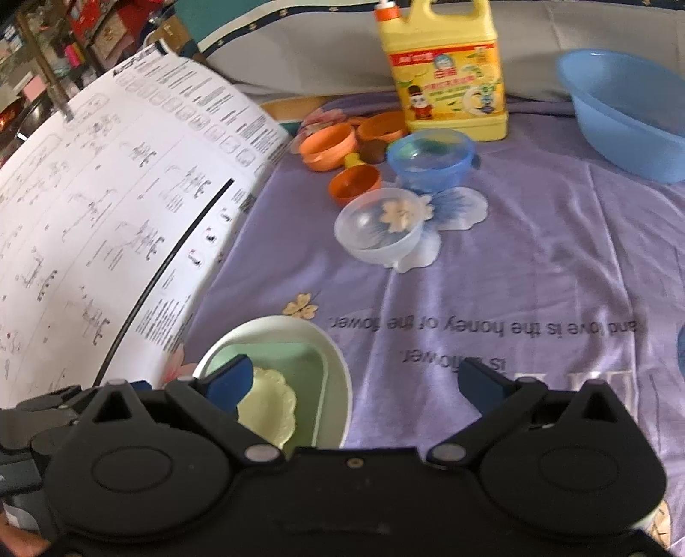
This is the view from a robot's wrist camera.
Q: Check: the point at column 436, row 268 nearer than 70 centimeters to camera? (Y/N)
A: Y.
Q: Is the point at column 173, row 297 farther from the camera than the point at column 202, row 357? (Y/N)
A: Y.
Q: What's the z-distance of the printed sheet near column 107, row 214 from the camera (centimeters)? Leave out the unit.
A: 38.0
Q: Am I right that the point at column 590, row 87 is closer to the camera than the point at column 111, row 161, or not? (Y/N)
A: Y.
